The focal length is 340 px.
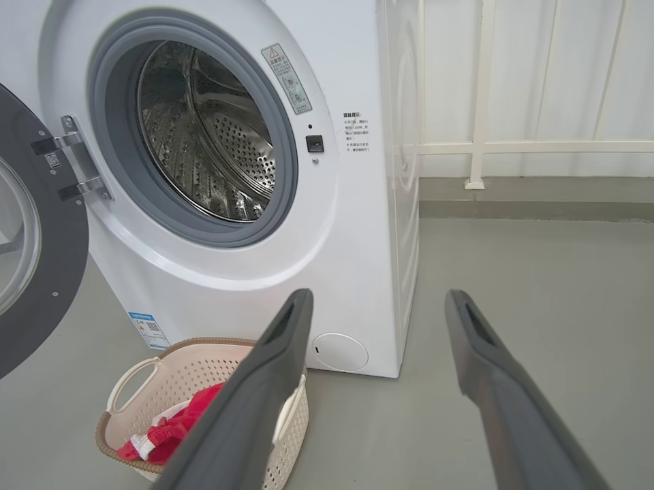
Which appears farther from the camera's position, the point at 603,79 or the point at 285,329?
the point at 603,79

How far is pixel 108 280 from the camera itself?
0.73 metres

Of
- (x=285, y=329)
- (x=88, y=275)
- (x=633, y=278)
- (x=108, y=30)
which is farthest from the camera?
(x=88, y=275)

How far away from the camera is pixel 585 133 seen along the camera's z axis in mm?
1112

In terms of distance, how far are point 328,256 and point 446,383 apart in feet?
1.17

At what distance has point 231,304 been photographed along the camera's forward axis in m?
0.65

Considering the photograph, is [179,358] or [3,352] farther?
[179,358]

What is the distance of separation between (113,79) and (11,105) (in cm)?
13.7

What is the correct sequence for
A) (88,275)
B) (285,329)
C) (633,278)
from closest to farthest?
(285,329) → (633,278) → (88,275)

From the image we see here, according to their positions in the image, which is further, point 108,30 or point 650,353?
point 650,353

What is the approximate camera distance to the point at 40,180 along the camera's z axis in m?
0.54

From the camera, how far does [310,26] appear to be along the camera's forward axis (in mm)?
384

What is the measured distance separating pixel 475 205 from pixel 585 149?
0.43 metres

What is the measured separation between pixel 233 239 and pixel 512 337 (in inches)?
24.21

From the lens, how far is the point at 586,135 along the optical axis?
1.11 m

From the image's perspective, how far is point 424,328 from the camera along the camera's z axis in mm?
758

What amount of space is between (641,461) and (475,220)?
872 millimetres

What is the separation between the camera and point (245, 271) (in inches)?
24.35

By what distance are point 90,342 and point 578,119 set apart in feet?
5.47

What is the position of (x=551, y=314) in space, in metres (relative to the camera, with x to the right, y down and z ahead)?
(0.531, 0.163, 0.729)

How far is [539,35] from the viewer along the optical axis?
1.05 metres

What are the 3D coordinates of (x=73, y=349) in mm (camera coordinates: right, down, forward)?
(-658, 274, 914)

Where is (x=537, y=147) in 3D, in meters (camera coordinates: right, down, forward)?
(0.767, -0.363, 1.173)
